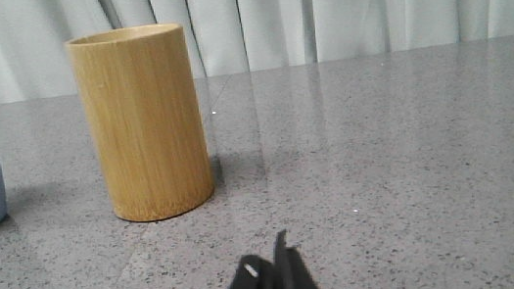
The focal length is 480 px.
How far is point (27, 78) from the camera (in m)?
0.798
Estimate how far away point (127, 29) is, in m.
0.376
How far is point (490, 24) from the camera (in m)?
0.719
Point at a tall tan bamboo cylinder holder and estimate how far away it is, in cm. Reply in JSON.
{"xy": [133, 71], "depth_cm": 31.3}
